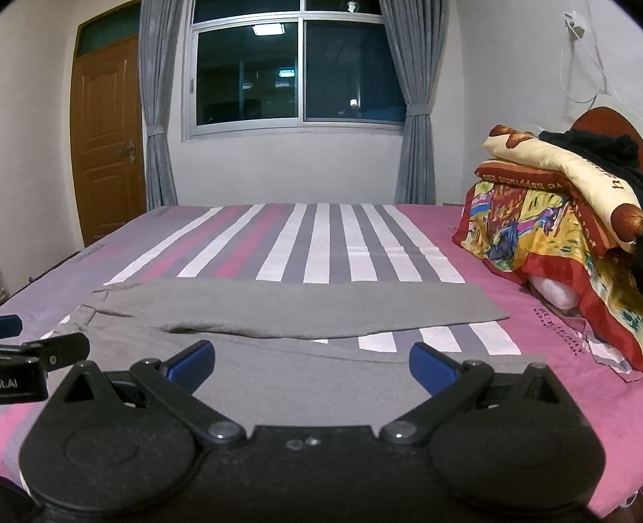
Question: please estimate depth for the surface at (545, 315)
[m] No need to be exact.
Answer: I'd estimate 0.48 metres.

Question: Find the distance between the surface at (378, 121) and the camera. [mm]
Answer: The depth is 1872 millimetres.

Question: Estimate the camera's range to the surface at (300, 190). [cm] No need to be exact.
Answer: Maybe 203 centimetres.

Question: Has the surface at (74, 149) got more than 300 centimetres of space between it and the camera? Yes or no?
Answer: No

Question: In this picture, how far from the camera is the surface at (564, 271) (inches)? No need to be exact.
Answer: About 17 inches from the camera.

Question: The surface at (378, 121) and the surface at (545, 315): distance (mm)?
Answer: Just about 1817 millimetres.

